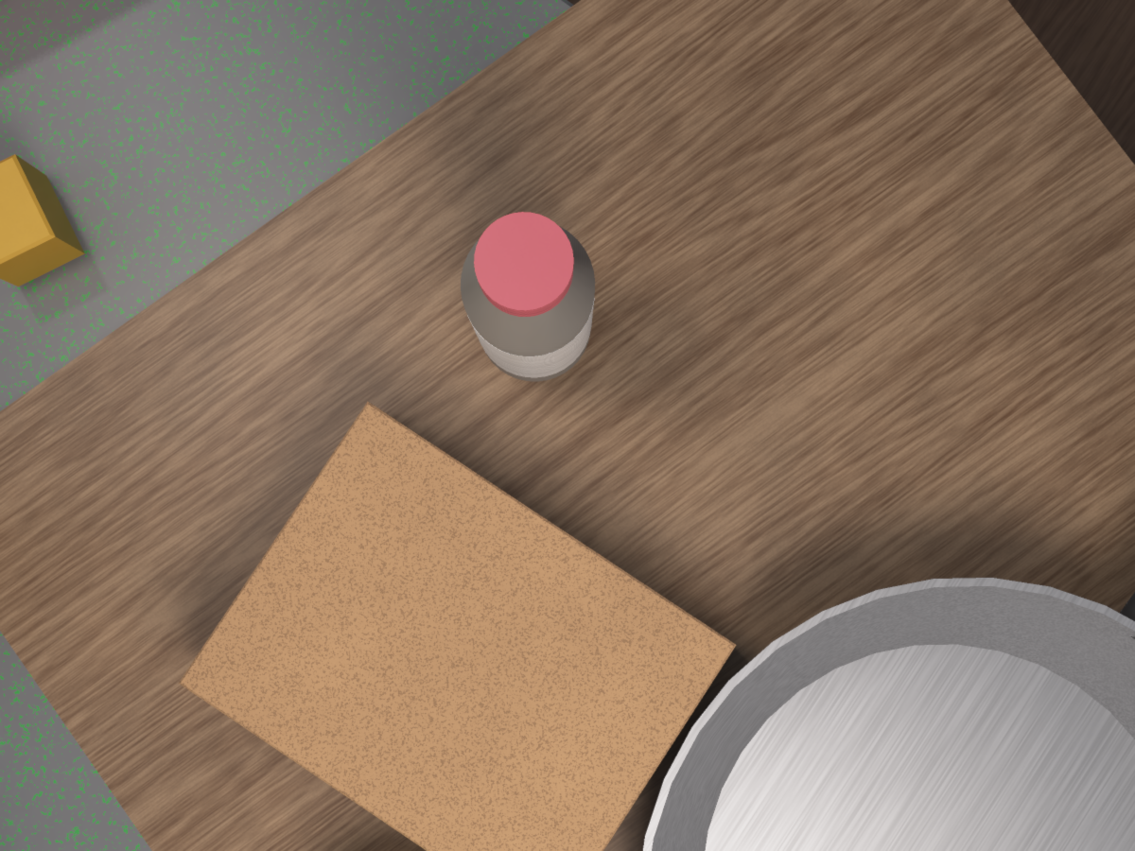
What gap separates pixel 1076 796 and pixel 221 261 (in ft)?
1.285

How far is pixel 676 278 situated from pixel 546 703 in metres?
0.174

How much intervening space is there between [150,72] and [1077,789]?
459mm

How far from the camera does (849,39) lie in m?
0.570

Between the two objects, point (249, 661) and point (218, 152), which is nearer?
point (249, 661)

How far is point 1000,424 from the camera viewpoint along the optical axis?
1.833ft

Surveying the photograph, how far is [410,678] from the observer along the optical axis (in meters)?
0.508

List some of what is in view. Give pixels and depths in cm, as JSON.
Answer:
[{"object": "box", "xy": [454, 655], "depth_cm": 50.9}]

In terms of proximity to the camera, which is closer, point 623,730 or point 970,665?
point 623,730

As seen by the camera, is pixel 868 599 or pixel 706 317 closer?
pixel 868 599

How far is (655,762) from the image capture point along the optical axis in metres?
0.506

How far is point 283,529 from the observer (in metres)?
0.512

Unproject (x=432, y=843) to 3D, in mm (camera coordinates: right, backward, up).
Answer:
(-48, -504, -148)

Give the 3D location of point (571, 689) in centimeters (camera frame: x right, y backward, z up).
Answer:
(0.2, -50.8, -9.4)

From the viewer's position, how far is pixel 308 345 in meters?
0.561

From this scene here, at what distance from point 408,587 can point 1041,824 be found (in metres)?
0.258

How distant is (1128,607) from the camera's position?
517 millimetres

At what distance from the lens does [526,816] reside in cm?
50.5
